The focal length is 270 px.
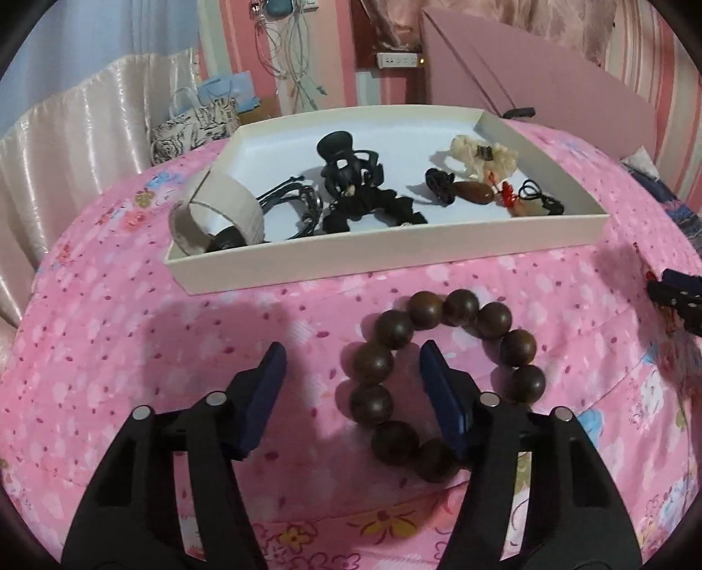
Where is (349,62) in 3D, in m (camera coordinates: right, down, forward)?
(-0.005, -0.773, 0.735)

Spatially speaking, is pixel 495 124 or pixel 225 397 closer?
pixel 225 397

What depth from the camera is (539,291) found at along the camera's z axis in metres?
0.142

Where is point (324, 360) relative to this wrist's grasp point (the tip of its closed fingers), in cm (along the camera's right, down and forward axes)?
(-1.3, 0.4, -0.3)

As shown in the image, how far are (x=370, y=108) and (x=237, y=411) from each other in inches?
13.29

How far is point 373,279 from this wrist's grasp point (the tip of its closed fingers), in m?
0.046

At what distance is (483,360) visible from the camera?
0.391 ft

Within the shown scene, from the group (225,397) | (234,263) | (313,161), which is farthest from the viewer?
(313,161)

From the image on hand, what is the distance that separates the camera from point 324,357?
12.8cm

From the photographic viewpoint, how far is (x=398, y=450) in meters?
0.087

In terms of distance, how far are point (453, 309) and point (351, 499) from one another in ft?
0.330

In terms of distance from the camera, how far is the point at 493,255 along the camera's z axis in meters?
0.161

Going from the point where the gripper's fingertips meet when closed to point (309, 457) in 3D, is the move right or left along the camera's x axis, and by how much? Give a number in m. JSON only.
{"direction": "left", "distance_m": 0.017}

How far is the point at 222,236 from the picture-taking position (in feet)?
0.553

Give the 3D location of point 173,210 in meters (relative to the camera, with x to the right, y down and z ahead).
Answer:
(-0.091, -0.036, 0.114)

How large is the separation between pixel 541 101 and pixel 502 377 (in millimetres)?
1244

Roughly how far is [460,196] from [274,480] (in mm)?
230

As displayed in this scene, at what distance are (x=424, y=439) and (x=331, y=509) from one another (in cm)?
5.0

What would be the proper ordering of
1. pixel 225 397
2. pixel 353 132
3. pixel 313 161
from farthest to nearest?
1. pixel 353 132
2. pixel 313 161
3. pixel 225 397

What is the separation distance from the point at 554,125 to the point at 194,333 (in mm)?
1395

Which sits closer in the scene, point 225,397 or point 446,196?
point 225,397

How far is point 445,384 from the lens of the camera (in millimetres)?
83

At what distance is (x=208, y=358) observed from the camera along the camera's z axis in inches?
5.09

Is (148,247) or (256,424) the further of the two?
(148,247)

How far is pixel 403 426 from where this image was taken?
9.4 cm

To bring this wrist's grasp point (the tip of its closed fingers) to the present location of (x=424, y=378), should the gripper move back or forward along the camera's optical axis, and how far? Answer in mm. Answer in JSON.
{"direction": "back", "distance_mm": 25}

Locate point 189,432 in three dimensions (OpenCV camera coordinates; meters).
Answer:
(-0.044, 0.042, 0.056)
